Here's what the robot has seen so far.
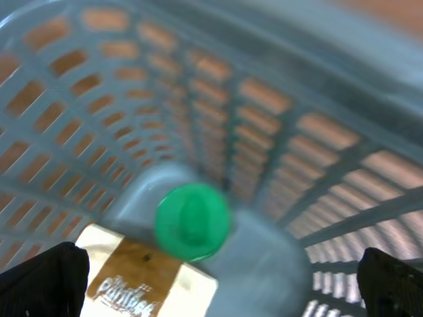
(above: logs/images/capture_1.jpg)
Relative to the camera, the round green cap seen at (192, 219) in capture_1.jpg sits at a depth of 25.2 cm.
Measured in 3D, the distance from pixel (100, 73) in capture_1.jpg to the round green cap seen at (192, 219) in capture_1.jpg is 13.8 cm.
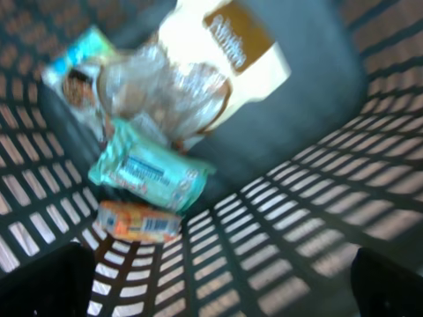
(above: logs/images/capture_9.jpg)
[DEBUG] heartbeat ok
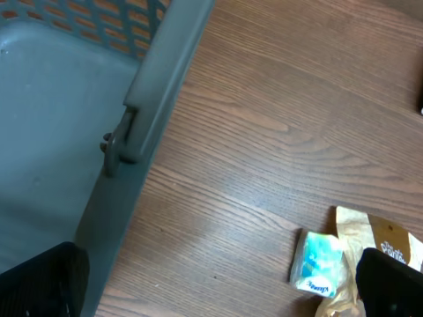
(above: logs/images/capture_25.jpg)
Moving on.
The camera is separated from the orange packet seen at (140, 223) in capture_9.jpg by 29.9 cm.
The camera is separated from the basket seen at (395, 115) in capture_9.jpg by 28.2 cm.
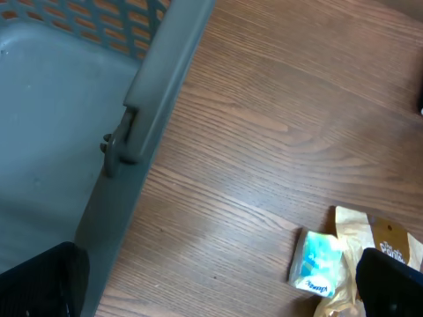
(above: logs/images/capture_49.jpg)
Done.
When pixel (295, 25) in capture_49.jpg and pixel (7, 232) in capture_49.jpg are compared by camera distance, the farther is pixel (295, 25) in capture_49.jpg.
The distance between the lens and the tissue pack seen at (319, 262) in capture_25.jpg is 34.7 cm.
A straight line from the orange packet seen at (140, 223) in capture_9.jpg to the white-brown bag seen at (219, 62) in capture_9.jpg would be 19.0 cm long.
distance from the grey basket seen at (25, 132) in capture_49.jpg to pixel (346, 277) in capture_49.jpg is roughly 45.3 cm
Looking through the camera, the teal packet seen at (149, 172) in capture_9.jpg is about 31.1 cm away.
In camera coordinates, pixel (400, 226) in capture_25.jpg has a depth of 38.2 cm.
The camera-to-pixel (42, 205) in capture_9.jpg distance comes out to 25.3 cm.
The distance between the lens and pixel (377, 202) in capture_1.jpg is 15.7 cm.
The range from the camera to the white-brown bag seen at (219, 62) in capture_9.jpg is 30.8 cm.
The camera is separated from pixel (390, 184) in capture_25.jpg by 40.3 cm.
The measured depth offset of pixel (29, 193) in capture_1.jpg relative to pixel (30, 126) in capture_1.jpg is 2.9 cm.
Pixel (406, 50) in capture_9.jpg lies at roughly 27.2 cm from the camera.
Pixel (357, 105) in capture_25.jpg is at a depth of 41.6 cm.
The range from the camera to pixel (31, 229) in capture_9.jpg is 22.8 cm.
